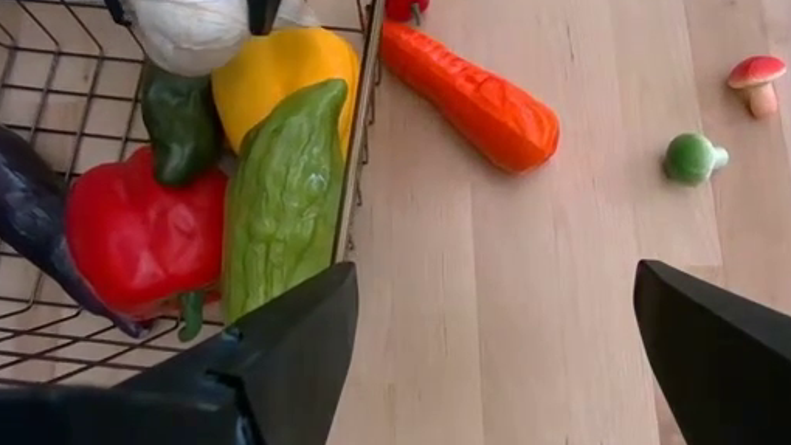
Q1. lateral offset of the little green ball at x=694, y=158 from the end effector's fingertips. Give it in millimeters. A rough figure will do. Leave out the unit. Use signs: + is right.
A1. +129

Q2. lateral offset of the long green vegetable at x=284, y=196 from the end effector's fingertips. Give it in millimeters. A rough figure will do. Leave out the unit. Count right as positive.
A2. -76

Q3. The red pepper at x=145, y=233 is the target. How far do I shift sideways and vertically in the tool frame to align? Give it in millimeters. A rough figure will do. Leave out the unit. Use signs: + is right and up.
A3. -142, -32

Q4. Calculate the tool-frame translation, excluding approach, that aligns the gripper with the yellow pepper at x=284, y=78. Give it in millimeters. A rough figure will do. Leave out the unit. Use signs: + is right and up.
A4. -85, +31

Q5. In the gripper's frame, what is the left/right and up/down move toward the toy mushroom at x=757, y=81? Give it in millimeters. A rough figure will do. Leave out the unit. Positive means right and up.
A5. +172, +25

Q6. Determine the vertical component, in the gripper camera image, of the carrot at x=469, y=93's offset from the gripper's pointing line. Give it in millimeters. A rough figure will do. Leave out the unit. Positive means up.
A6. +18

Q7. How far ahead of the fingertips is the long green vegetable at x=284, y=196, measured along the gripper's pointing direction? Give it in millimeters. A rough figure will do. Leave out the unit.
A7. 100

